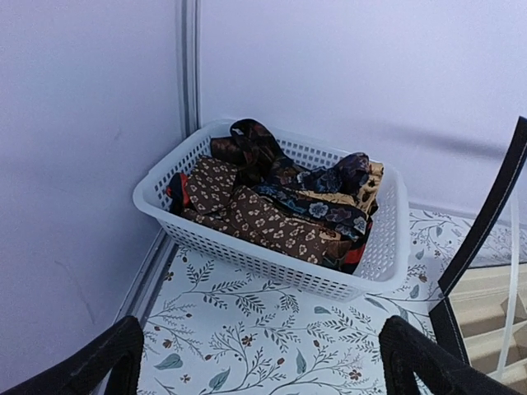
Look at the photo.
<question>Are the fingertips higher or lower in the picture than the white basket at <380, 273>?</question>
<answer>lower</answer>
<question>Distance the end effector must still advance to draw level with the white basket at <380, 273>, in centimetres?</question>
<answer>about 17.6 centimetres</answer>
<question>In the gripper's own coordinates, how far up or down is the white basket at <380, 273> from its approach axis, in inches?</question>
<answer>down 5.3 inches</answer>
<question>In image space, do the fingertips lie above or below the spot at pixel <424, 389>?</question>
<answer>above</answer>
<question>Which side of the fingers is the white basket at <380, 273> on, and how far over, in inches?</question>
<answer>right 5.6 inches</answer>
